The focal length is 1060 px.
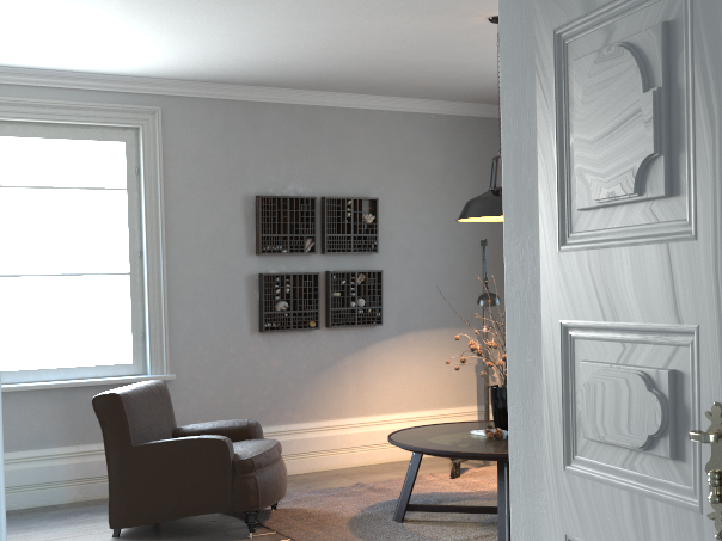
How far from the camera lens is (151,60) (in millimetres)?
6439

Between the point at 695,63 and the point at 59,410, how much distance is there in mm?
5346

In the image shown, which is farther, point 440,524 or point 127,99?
point 127,99

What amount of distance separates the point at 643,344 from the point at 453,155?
6242 mm

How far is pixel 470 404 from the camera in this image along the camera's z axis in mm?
8445

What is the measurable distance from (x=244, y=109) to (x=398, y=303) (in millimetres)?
1890

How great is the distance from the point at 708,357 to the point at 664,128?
47 centimetres

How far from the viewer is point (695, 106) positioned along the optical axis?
2082mm

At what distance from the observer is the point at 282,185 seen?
756cm

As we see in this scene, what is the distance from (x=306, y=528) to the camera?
18.7 feet

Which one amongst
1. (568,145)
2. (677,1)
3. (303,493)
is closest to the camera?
(677,1)

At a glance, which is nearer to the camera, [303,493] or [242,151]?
[303,493]

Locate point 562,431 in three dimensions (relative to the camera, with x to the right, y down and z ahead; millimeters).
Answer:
(481, 388, 2570)

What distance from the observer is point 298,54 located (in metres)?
6.46

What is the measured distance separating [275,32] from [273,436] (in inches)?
115

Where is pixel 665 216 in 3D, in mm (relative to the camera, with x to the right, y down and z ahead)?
(610, -107, 2195)

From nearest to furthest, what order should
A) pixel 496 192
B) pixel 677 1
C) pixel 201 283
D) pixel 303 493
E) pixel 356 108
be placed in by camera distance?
pixel 677 1 → pixel 496 192 → pixel 303 493 → pixel 201 283 → pixel 356 108

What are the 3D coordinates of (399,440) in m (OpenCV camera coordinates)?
(0.21, 0.92, 5.71)

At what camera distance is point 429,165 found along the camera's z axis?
8296 mm

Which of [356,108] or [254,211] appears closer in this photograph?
[254,211]

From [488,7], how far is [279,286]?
2650mm

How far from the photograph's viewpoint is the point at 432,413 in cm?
821

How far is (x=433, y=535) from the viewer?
18.0 ft
